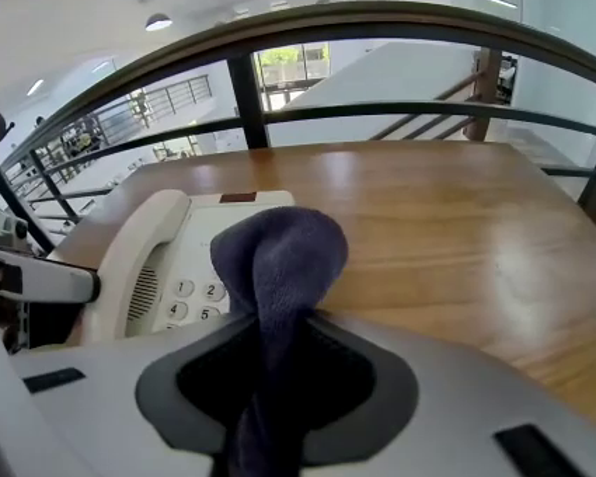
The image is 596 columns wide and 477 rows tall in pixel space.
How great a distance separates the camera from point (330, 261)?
0.110 metres

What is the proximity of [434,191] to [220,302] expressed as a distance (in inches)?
12.27

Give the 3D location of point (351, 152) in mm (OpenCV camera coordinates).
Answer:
(110, -170, 399)

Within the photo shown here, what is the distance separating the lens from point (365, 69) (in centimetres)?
148.2

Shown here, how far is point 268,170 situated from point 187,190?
0.168 m

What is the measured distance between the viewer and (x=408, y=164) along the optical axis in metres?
0.345

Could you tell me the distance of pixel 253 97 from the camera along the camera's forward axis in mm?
443

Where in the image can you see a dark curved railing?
[389,16]

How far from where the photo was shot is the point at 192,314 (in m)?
0.148

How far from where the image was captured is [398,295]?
190 millimetres

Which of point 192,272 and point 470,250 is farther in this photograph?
point 470,250

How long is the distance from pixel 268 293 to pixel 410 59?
2328 millimetres

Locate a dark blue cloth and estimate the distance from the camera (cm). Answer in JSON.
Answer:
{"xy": [278, 261], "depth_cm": 10.2}

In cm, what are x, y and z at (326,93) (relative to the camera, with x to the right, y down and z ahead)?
(27.1, -126.5, 160.5)

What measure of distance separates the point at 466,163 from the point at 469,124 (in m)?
2.272

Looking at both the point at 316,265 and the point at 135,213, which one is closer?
the point at 316,265

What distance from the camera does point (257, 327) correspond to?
0.096 m

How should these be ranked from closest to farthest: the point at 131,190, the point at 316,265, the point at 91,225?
the point at 316,265, the point at 91,225, the point at 131,190

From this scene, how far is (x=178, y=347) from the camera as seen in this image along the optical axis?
66mm
